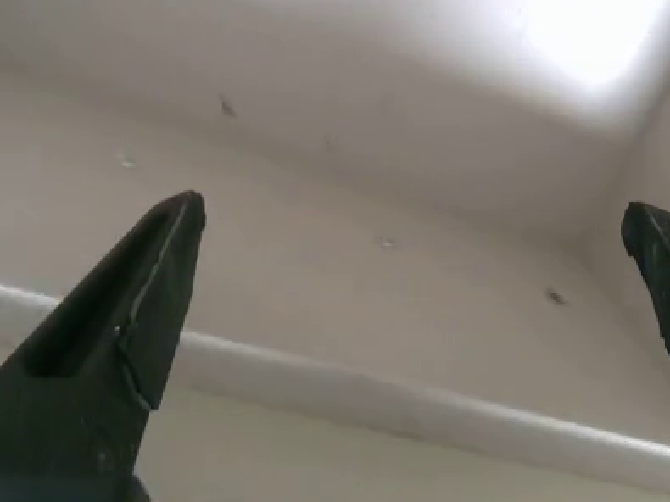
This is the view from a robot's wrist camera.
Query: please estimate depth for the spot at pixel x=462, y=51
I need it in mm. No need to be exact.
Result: 233 mm
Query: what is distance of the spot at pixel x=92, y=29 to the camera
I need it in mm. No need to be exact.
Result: 233 mm
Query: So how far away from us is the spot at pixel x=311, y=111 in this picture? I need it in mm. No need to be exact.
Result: 248 mm
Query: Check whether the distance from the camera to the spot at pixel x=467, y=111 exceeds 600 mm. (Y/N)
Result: N
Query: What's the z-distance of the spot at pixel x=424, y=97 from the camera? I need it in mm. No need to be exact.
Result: 244 mm
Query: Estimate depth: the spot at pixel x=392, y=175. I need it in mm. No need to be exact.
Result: 262 mm
